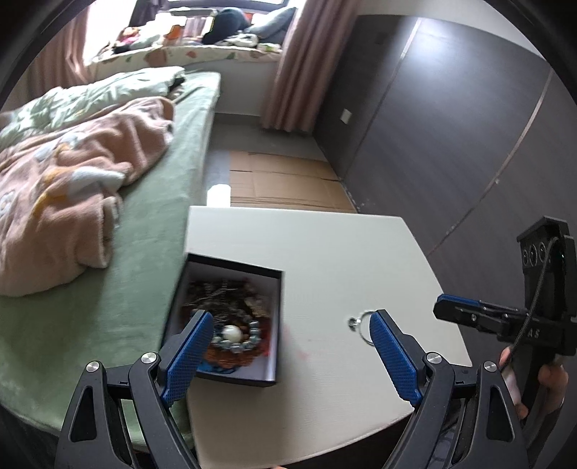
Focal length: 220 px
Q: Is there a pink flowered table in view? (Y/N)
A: N
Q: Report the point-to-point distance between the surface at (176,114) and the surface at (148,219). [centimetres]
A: 47.3 centimetres
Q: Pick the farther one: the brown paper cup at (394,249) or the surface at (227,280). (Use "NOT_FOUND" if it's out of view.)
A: NOT_FOUND
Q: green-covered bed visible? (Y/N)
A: Y
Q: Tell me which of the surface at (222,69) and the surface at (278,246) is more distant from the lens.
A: the surface at (222,69)
